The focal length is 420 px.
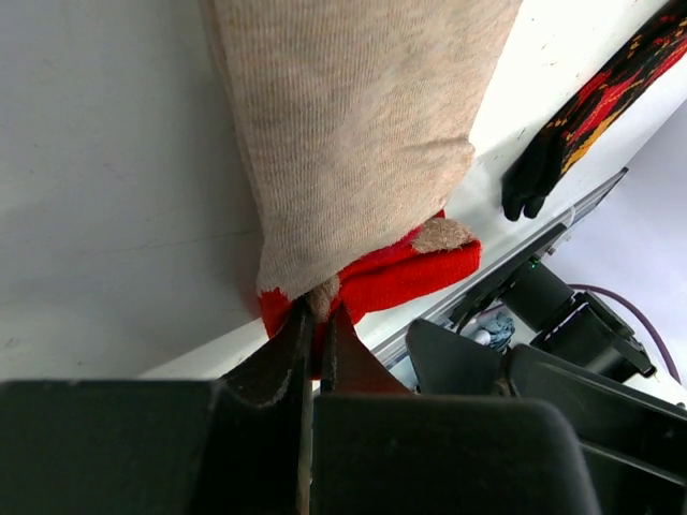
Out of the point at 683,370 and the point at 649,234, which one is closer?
the point at 649,234

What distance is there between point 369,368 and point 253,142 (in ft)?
0.166

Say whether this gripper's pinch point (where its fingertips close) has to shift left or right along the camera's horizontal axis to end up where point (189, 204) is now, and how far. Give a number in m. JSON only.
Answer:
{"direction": "left", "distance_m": 0.025}

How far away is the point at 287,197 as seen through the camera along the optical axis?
0.315ft

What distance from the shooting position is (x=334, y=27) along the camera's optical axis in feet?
0.239

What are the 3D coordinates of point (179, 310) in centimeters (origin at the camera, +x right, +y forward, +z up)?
(-4.2, 10.8, -1.3)

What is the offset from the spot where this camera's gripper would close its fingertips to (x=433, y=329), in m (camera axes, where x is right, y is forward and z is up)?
(0.049, 0.048, -0.015)

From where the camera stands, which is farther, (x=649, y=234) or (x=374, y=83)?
(x=649, y=234)

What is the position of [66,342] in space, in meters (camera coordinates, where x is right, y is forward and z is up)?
(-0.059, 0.089, -0.018)

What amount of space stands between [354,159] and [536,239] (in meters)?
0.432

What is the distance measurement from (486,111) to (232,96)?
104mm

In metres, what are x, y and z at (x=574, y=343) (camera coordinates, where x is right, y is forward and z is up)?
(0.232, 0.415, -0.083)

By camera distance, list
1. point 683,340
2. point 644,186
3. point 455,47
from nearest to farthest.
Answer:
point 455,47, point 644,186, point 683,340

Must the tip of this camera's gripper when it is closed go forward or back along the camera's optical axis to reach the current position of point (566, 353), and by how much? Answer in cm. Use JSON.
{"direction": "forward", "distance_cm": 27.0}

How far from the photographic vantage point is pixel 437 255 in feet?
0.483

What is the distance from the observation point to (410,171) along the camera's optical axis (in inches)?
4.73

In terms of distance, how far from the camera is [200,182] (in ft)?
0.267

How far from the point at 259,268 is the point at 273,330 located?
0.092 ft

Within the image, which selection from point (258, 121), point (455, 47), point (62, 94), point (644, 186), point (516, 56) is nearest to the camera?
point (62, 94)

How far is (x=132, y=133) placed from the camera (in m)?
0.065

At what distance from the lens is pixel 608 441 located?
0.153 meters

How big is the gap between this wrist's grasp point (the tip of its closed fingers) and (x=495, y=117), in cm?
9.4

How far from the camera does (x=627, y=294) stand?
686 mm

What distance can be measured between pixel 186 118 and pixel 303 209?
3.8cm

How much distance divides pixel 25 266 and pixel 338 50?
0.216ft

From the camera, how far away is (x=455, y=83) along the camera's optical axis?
0.358 feet

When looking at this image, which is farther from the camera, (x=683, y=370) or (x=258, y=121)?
(x=683, y=370)
